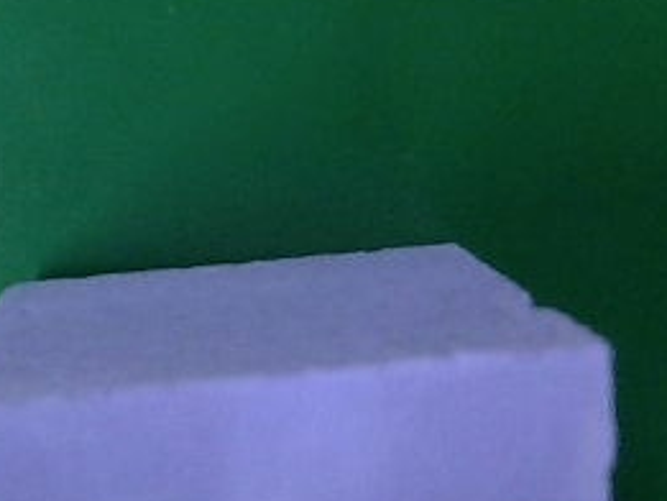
(1) Work out whether the surface at column 568, row 300 or the surface at column 300, row 331 is the more distant one.
Solution: surface at column 568, row 300
(2) From the camera, how far is the surface at column 410, row 226, in cm? Number only.
Solution: 16.1
(3) Checking: how far is the surface at column 382, row 103 from my camera right now, in cm? Number only.
Solution: 15.8
